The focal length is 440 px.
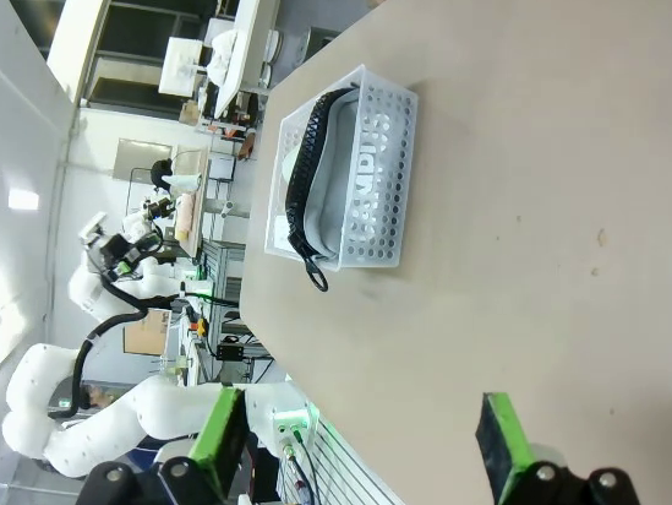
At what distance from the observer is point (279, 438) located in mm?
975

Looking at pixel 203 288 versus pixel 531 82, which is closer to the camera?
pixel 531 82

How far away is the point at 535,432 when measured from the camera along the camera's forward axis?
0.899ft

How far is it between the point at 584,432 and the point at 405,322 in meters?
0.23

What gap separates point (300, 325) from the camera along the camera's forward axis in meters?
0.72

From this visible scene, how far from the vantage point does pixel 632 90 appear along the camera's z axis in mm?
227

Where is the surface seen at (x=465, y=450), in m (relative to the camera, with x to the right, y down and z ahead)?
(0.109, 0.165, 0.335)

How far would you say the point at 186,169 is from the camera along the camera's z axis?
2.29m

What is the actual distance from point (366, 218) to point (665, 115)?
0.972 feet

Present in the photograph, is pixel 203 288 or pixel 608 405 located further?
pixel 203 288

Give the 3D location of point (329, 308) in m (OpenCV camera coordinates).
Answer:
(-0.009, 0.078, 0.621)

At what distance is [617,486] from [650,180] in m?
0.21

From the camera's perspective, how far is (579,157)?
0.27 metres

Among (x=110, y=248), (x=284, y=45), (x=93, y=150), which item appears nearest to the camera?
(x=110, y=248)

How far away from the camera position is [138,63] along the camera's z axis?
4.81 m

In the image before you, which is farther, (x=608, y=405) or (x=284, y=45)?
(x=284, y=45)

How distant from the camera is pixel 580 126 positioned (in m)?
0.27

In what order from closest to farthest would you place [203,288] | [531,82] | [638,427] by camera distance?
[638,427]
[531,82]
[203,288]

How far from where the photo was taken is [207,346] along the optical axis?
2.45 m

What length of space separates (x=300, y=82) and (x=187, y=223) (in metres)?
1.68

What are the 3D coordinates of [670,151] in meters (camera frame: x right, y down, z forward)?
(0.196, -0.061, 0.203)

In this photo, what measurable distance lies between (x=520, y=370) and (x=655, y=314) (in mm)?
115

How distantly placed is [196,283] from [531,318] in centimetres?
233.1
